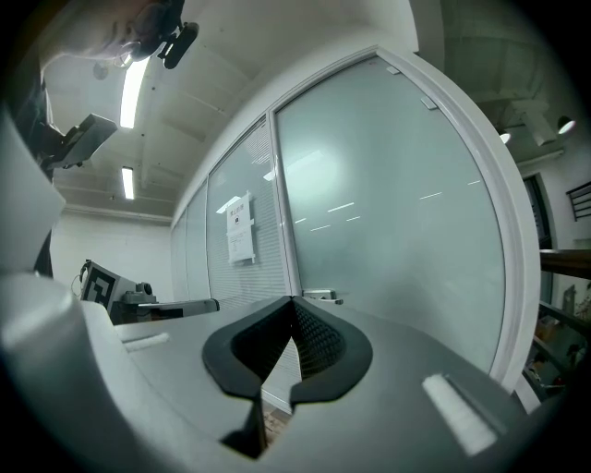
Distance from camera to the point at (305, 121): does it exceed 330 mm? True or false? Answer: True
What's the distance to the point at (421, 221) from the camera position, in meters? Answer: The camera is 0.391 m from the point at (421, 221).
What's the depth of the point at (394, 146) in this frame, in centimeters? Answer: Close to 44.2 cm.
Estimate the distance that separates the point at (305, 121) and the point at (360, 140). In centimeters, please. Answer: Close to 40.5 cm.
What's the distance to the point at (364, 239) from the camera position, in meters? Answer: 0.515 m from the camera.
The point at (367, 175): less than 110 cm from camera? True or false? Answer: True
